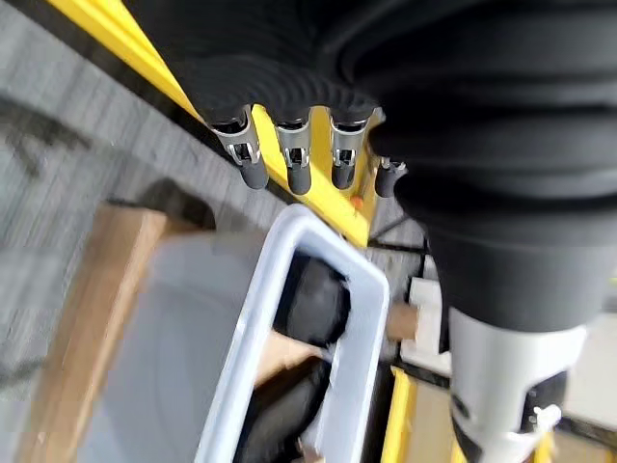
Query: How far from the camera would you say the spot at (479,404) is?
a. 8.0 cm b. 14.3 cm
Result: a. 8.0 cm
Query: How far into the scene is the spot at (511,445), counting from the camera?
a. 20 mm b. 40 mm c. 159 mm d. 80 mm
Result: d. 80 mm
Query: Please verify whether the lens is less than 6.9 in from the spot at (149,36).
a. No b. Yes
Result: b. Yes
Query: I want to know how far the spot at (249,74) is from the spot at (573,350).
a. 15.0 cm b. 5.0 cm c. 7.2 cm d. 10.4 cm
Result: d. 10.4 cm
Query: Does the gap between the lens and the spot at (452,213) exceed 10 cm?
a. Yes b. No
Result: b. No
